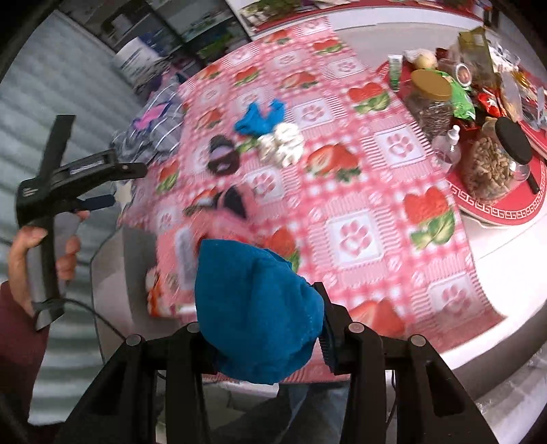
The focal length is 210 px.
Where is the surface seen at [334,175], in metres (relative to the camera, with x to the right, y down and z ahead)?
(0.085, -0.080, 0.285)

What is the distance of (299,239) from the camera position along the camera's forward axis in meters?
0.299

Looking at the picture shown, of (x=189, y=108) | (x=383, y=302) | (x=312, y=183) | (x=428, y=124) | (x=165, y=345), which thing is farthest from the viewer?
(x=189, y=108)

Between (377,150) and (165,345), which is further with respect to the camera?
(377,150)

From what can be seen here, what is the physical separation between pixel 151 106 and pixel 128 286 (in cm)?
50.0

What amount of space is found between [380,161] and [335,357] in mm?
280

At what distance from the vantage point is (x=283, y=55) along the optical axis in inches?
15.78

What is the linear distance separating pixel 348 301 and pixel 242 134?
32.9 cm

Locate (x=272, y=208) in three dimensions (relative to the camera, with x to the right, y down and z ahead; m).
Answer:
(-0.003, -0.034, 0.309)

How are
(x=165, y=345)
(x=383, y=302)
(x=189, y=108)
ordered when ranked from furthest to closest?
(x=189, y=108)
(x=383, y=302)
(x=165, y=345)

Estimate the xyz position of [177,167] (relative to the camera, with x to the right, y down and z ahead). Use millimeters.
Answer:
(-223, -148, 436)

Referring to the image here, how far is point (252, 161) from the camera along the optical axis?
1.071 ft

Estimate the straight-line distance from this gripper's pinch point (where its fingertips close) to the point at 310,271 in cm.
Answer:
17.2

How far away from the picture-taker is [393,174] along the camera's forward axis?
0.260 meters

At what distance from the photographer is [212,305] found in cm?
7.4

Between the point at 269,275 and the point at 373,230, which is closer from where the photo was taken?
the point at 269,275

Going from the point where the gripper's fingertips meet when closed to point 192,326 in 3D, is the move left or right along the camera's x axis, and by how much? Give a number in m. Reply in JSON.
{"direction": "left", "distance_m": 0.037}

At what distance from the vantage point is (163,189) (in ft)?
1.444

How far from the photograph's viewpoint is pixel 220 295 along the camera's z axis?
0.076m

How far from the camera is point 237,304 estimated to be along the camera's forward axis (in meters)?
0.075

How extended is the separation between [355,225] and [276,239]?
116mm

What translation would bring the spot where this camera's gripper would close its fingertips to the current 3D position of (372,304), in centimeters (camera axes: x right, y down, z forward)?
(12.7, 5.8, 11.3)

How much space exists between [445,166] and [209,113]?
585 millimetres

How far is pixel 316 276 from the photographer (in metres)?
0.289

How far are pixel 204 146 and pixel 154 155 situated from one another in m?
0.154

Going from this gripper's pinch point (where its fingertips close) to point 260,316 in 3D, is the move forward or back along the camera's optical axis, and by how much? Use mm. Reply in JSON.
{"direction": "back", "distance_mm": 57}

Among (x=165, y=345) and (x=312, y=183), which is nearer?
(x=165, y=345)
